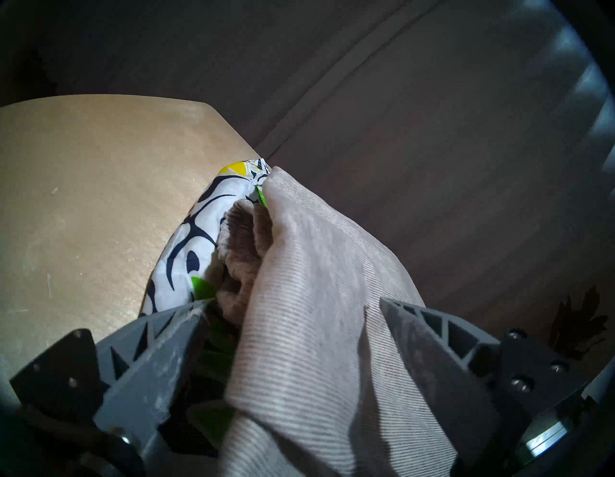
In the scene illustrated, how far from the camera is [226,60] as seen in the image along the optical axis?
0.796 metres

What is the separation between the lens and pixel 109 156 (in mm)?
163

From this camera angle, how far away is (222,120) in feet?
1.313

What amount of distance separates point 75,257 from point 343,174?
0.925 metres

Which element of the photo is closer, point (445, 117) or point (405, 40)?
point (405, 40)

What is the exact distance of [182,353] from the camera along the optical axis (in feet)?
0.259

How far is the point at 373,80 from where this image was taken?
0.787 m

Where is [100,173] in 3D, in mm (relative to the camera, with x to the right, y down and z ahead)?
(-147, -46, 148)

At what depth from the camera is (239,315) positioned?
10.6 centimetres

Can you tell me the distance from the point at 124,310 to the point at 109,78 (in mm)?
1304

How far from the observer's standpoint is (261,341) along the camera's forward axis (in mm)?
71

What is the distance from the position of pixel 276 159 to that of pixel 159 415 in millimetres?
956

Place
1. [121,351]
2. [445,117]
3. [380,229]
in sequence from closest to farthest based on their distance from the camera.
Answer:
[121,351], [445,117], [380,229]

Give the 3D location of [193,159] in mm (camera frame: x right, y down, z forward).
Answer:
(-124, -88, 255)

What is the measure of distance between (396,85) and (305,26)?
38.7 centimetres

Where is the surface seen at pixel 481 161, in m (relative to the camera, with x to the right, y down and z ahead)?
(0.712, -0.302, 0.837)

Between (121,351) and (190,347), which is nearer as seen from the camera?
(121,351)

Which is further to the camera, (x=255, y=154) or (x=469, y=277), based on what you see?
(x=469, y=277)

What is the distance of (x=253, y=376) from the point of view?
0.066m

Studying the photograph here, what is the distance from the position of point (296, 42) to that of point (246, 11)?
22.6 cm

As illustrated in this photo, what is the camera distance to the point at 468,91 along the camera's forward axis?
29.58 inches

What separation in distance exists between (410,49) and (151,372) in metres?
1.064

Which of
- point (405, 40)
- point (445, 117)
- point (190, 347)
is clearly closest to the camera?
point (190, 347)
